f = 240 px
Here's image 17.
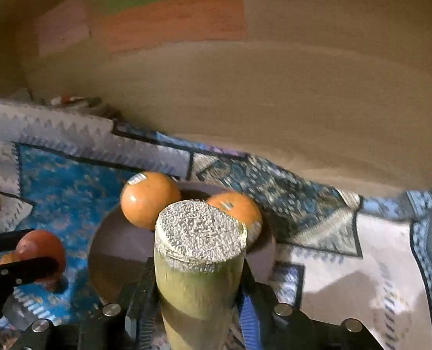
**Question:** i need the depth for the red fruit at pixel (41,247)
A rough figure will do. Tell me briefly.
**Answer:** About 150 mm from the camera.

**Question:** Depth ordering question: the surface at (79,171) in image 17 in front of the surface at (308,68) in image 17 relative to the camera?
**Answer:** nope

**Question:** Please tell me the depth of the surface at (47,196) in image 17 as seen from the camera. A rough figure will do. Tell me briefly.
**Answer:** I'd say 310 mm.

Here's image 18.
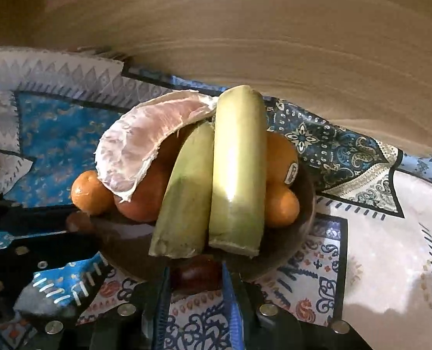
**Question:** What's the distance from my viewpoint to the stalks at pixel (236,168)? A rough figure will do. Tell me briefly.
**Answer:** Roughly 148 mm.

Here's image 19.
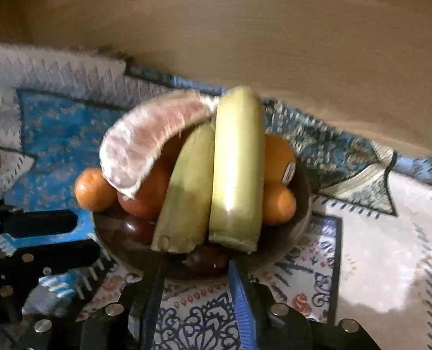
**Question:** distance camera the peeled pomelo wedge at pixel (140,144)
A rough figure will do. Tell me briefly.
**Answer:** About 172 mm from the camera.

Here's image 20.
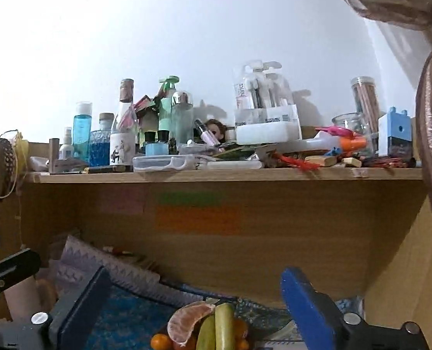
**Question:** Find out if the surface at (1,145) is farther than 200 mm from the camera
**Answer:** yep

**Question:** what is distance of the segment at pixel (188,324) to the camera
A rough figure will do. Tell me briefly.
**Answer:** 366 mm or so.

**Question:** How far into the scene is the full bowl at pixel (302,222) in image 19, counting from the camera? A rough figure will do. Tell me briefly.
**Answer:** It's roughly 171 mm from the lens.

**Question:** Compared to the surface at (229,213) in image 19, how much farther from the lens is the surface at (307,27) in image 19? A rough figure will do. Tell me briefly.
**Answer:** 67 mm more distance.

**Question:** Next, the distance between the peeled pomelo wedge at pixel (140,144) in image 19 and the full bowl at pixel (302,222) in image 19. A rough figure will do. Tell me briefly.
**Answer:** Around 135 mm, point to point.

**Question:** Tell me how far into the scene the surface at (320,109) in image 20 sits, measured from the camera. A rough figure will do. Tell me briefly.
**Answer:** Roughly 491 mm from the viewpoint.

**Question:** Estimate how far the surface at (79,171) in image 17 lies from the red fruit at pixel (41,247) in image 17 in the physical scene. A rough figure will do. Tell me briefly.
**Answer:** They're about 163 mm apart.

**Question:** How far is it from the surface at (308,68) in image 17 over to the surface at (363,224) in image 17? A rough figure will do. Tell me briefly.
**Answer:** Looks like 206 mm.

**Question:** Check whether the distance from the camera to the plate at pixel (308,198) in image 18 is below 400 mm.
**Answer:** yep

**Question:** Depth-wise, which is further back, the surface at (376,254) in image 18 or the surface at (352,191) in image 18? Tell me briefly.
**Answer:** The surface at (352,191) in image 18 is farther.

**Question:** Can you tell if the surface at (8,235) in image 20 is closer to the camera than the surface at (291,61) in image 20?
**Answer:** yep

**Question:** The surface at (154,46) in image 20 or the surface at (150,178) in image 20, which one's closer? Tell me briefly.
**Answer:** Going with the surface at (150,178) in image 20.

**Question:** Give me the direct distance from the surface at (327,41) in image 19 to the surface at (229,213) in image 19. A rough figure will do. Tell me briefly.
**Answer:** About 223 mm apart.

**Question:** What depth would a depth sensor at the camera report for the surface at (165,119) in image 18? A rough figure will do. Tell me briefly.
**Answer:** Somewhere near 178 mm.

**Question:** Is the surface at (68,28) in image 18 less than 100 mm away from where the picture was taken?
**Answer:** nope

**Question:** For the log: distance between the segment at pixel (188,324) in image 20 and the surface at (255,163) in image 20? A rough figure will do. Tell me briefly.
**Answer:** About 305 mm apart.

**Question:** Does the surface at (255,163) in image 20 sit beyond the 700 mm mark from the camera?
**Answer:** nope

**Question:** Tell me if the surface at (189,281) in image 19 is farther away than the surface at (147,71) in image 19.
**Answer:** nope

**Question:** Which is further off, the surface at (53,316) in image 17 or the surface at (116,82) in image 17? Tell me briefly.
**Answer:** It would be the surface at (116,82) in image 17.

